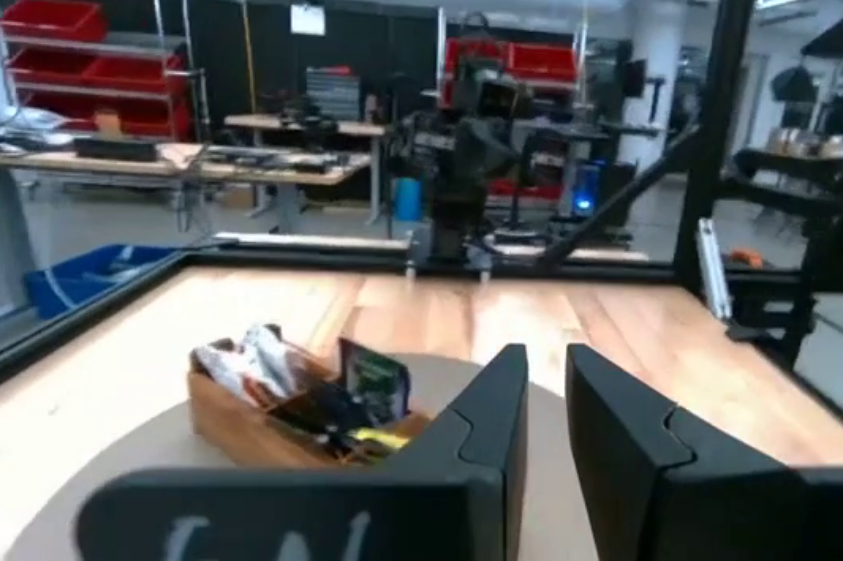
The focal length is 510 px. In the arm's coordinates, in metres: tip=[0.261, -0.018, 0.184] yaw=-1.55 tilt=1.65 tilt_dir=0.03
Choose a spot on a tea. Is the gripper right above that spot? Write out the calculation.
Tea: pixel (370, 384)
Where the gripper would land: below the picture
Gap right in the picture ≈ -0.090 m
Gap up in the picture ≈ 0.217 m
Picture right, in the arm's axes = (cos(yaw), sin(yaw)) = (cos(-1.55), sin(-1.55)) = (0.021, -1.000)
Picture up, in the arm's axes = (-sin(yaw), cos(yaw)) = (1.000, 0.021)
Move = gap right × picture right + gap up × picture up = -0.090 × (0.021, -1.000) + 0.217 × (1.000, 0.021) = (0.215, 0.095) m
Goal = tip + move = (0.261, -0.018) + (0.215, 0.095) = (0.476, 0.077) m
Distance to move = √(0.215² + 0.095²) = 0.235 m
Lined up (within 0.02 m)? 0.235 ≥ 0.02, so no
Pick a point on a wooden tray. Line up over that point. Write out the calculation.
Wooden tray: pixel (244, 432)
Where the gripper would land: below the picture
Gap right in the picture ≈ -0.166 m
Gap up in the picture ≈ 0.193 m
Picture right, in the arm's axes = (cos(yaw), sin(yaw)) = (cos(-1.55), sin(-1.55)) = (0.021, -1.000)
Picture up, in the arm's axes = (-sin(yaw), cos(yaw)) = (1.000, 0.021)
Move = gap right × picture right + gap up × picture up = -0.166 × (0.021, -1.000) + 0.193 × (1.000, 0.021) = (0.190, 0.170) m
Goal = tip + move = (0.261, -0.018) + (0.190, 0.170) = (0.451, 0.152) m
Distance to move = √(0.190² + 0.170²) = 0.255 m
Already lined up (within 0.02 m)? 0.255 ≥ 0.02, so no
